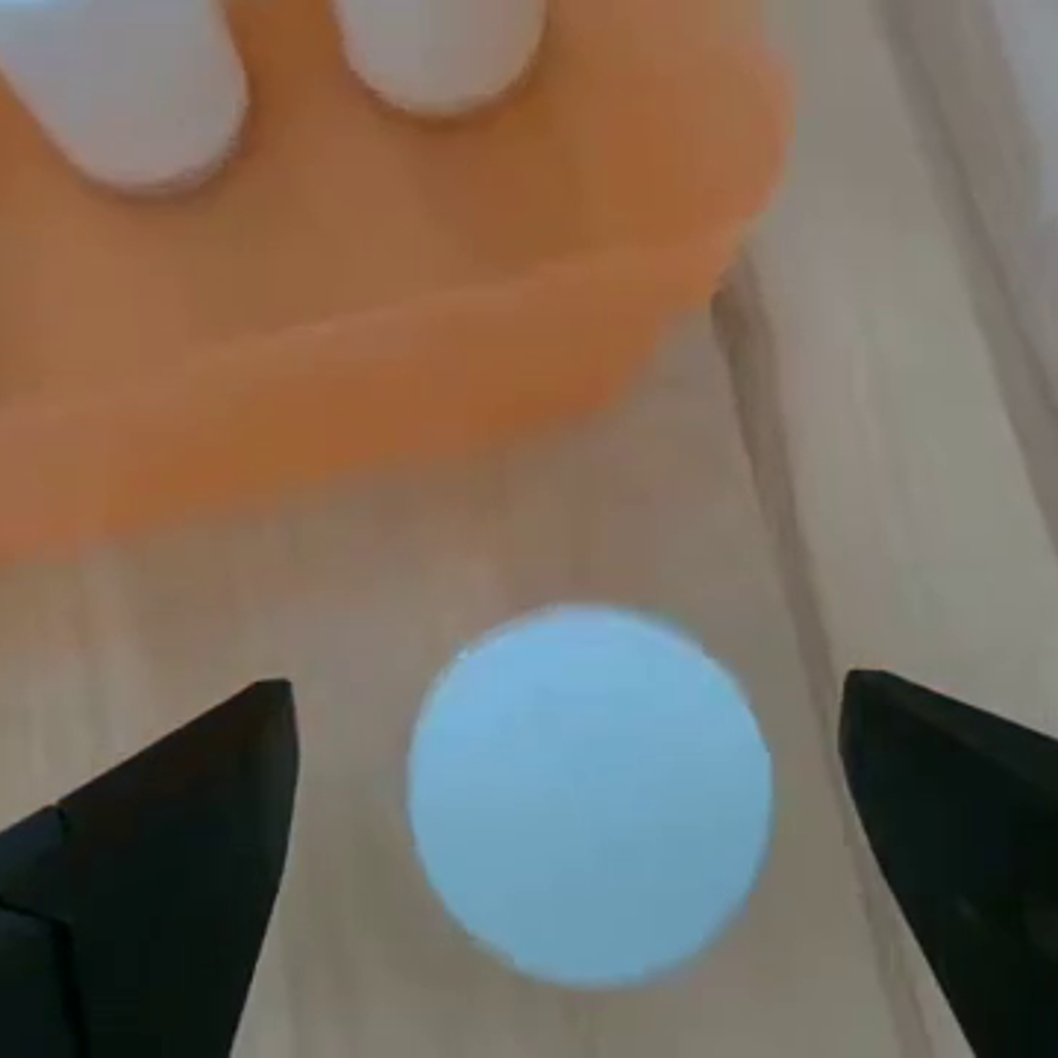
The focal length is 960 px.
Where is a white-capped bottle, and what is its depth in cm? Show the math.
Location: (439, 54)
Endpoints: (348, 58), (533, 58)
Span in pixels = 533 - 348 = 185 px
Real span ≈ 3.5 cm
Distance = focal length * real span / span in pixels = 960 * 3.5 / 185 = 18.2 cm
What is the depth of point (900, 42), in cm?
18.8
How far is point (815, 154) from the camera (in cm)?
18.3
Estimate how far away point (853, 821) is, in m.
0.151
